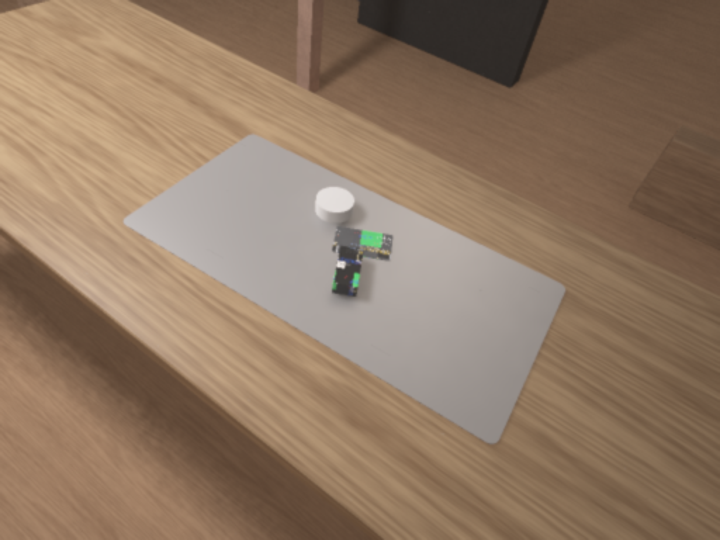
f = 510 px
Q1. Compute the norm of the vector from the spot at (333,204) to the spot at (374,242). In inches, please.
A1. 3 inches

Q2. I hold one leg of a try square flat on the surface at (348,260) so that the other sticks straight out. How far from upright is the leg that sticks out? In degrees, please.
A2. 0 degrees

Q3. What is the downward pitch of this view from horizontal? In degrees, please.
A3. 48 degrees

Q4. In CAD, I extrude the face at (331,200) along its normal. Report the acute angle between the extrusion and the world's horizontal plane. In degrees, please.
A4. 90 degrees

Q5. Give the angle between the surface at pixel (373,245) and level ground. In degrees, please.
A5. 0 degrees

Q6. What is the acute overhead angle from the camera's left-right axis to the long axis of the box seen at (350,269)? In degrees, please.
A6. 83 degrees

